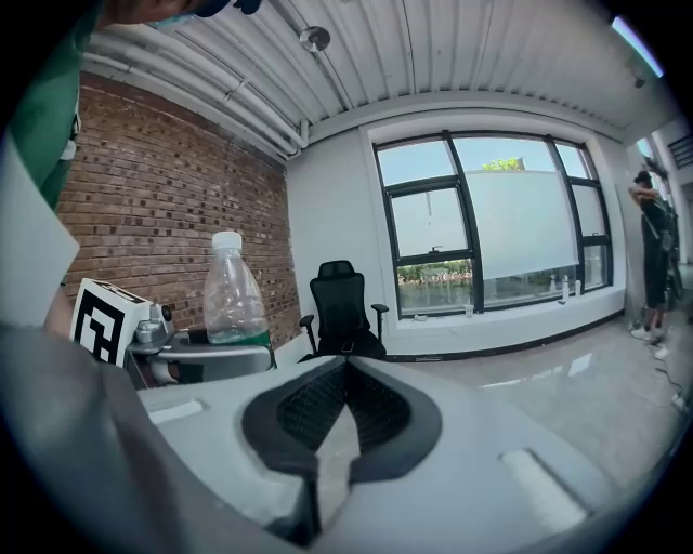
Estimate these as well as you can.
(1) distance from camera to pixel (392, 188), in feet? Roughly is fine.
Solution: roughly 6 feet
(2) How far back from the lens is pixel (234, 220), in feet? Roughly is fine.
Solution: roughly 4 feet
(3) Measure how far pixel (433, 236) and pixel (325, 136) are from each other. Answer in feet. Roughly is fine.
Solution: roughly 6 feet
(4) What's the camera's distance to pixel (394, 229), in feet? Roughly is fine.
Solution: roughly 6 feet
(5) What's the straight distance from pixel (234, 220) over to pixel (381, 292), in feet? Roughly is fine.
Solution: roughly 5 feet
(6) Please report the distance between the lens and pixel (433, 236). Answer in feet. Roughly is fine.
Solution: roughly 5 feet
